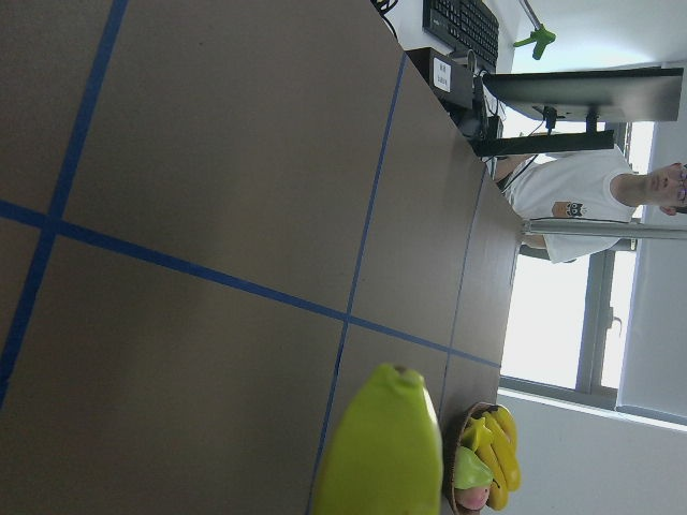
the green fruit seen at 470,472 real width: 6.4 cm
